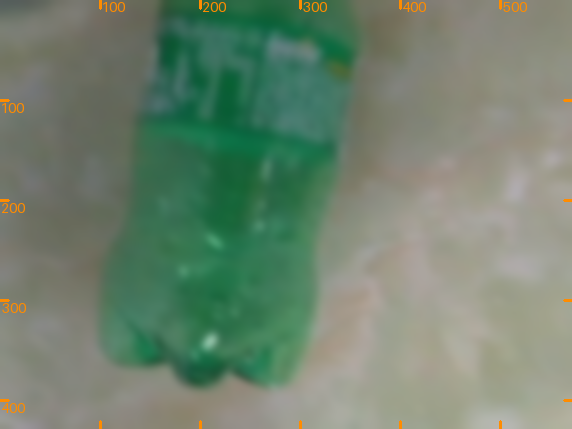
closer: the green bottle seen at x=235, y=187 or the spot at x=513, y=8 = The green bottle seen at x=235, y=187
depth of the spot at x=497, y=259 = 10.1 inches
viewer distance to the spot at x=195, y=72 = 8.2 inches
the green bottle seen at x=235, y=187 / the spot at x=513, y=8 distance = 4.8 inches
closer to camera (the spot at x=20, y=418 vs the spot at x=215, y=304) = The spot at x=215, y=304
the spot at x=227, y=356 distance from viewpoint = 8.4 inches
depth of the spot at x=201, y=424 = 10.4 inches
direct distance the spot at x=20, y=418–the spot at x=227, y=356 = 3.8 inches
